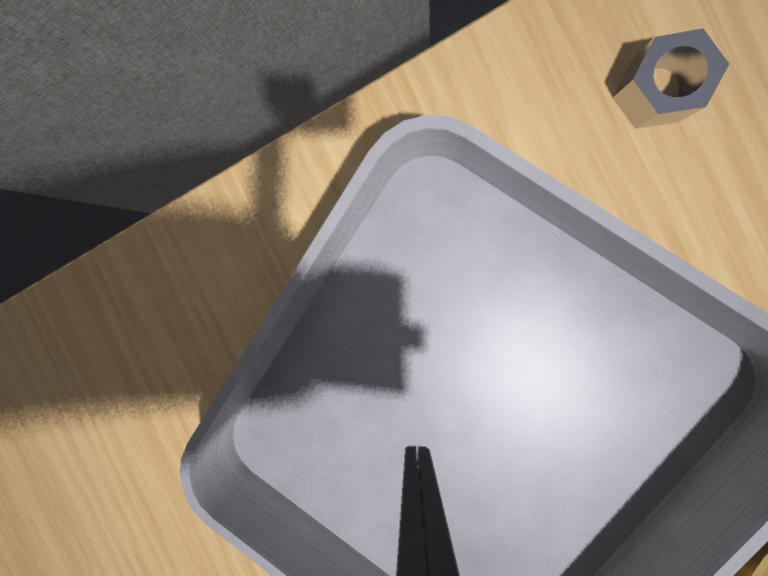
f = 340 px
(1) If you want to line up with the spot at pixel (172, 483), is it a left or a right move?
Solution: Looks like left.
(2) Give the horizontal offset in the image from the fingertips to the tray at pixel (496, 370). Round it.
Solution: Should be 5 cm to the right.
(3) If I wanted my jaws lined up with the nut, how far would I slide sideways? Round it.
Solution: That's 12 cm to the right.
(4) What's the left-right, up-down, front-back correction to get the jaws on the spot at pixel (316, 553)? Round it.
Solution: About 5 cm to the left, 10 cm down and 3 cm forward.
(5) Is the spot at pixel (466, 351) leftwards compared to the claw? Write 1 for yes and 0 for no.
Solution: 0
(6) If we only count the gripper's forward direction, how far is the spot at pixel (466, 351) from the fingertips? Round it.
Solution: About 7 cm.
